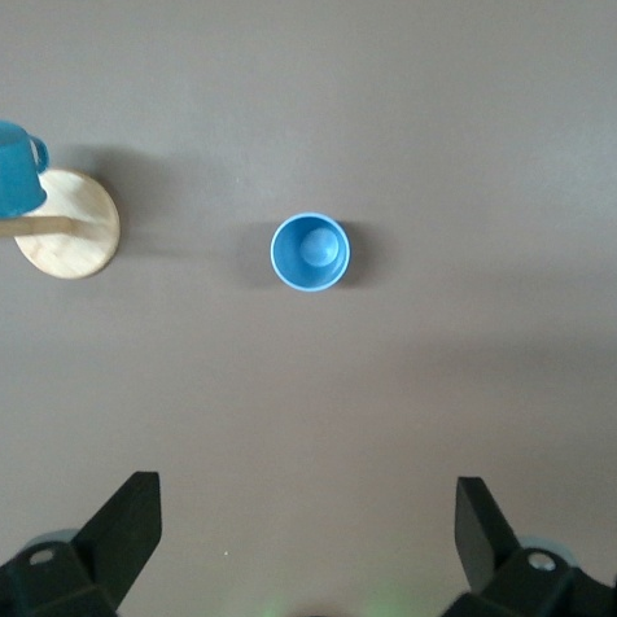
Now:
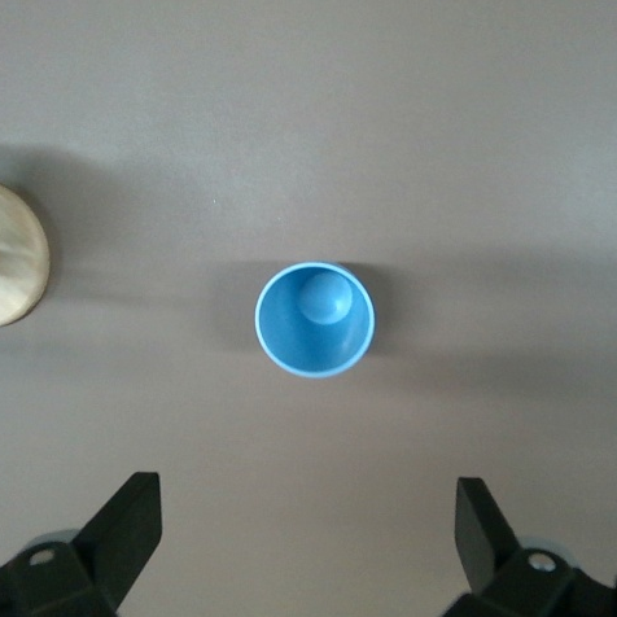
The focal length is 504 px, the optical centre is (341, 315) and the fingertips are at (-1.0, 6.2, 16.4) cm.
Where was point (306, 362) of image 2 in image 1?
[304, 281]
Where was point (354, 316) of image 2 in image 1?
[340, 258]
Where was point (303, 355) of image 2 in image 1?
[302, 277]
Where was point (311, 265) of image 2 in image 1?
[308, 214]
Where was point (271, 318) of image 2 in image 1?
[281, 254]
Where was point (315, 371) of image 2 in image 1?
[311, 287]
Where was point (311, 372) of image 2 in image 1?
[308, 288]
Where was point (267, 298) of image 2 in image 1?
[278, 240]
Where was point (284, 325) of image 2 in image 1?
[290, 262]
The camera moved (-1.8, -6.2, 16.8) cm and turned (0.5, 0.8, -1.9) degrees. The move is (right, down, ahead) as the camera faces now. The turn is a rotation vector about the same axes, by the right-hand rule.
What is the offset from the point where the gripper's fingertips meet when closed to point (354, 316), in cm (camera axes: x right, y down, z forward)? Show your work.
Same point in image 1: (340, 258)
Lens distortion: small
Without the rotation = (340, 258) rotated by (-0.5, -0.8, 1.9) degrees = (335, 262)
Disparity in y = 262 - 316 = -54 px
Pixels from centre = 262 - 315 = -53 px
Depth = (focal length * move down - pixels from centre * move ahead) / disparity = (504 * (-6.2) - (-53) * 16.8) / (-54) = (-3124.8 - (-890.4)) / (-54) = -2234.4 / (-54) = 41.4 cm
Right of the camera = (x - centre x) * depth / focal length = (354 - 341) * 41.4 / 504 = 1.1 cm
Down from the camera = (y - centre y) * depth / focal length = (316 - 315) * 41.4 / 504 = 0.1 cm
From the fingertips = (right, down, depth) - fingertips = (1.1, 0.1, 41.4) - (-1.0, 6.2, 16.4) = (2.1, -6.1, 25.0) cm
Between the fingers? no
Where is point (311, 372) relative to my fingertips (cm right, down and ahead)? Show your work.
Same point in image 1: (308, 288)
Lens distortion: small
Without the rotation = (308, 288) rotated by (-0.5, -0.8, 1.9) degrees = (302, 291)
Disparity in y = 291 - 372 = -81 px
Pixels from centre = 291 - 315 = -24 px
Depth = (focal length * move down - pixels from centre * move ahead) / disparity = (504 * (-6.2) - (-24) * 16.8) / (-81) = (-3124.8 - (-403.2)) / (-81) = -2721.6 / (-81) = 33.6 cm
Right of the camera = (x - centre x) * depth / focal length = (311 - 341) * 33.6 / 504 = -2.0 cm
Down from the camera = (y - centre y) * depth / focal length = (372 - 315) * 33.6 / 504 = 3.8 cm
From the fingertips = (right, down, depth) - fingertips = (-2.0, 3.8, 33.6) - (-1.0, 6.2, 16.4) = (-1.0, -2.4, 17.2) cm
Between the fingers? no
